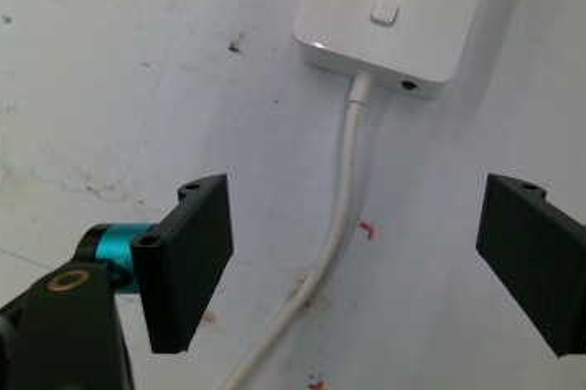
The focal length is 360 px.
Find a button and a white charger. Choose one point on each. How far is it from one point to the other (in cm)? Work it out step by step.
Button: at (384, 13), depth ≈ 18.0 cm
White charger: at (395, 37), depth ≈ 18.0 cm
Offset in the image plane ≈ 1.3 cm
Depth offset = 18.0 - 18.0 = 0.0 cm
Total distance = √(offset in the image plane² + depth offset²) = √(1.3² + 0.0²) = 1.3 cm
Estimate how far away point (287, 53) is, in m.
0.215
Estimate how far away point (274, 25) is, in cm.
21.6
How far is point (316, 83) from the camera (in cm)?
21.3
